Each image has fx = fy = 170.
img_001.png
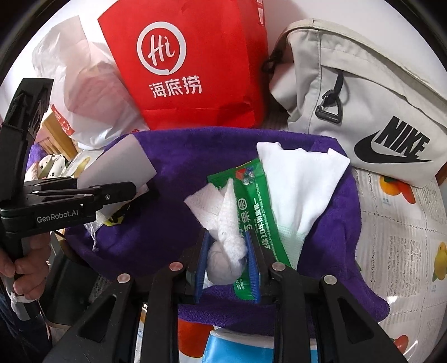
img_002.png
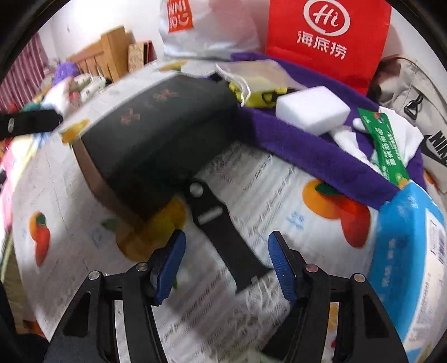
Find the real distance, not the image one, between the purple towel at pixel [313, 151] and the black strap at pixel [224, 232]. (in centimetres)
Best guess: 9.8 cm.
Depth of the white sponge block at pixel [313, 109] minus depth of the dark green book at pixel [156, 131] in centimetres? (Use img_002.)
Just about 5.8 cm.
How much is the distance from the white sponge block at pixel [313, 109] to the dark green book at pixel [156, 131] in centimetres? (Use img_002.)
About 15.1 cm.
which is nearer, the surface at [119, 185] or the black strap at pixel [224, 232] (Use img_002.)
The surface at [119, 185].
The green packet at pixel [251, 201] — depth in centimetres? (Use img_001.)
15.1 cm from the camera.
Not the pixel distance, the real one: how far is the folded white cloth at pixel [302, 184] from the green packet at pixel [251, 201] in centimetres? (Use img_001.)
Close to 4.6 cm.
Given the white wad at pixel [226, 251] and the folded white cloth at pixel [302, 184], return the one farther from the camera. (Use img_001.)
The folded white cloth is further.
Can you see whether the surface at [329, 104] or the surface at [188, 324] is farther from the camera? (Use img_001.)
That's the surface at [329, 104].
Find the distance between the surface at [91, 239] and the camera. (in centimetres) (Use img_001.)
Estimated at 18.3 cm.
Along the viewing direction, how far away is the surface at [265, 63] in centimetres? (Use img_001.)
Roughly 19.5 cm from the viewpoint.
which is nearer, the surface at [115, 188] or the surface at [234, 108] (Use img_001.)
the surface at [115, 188]
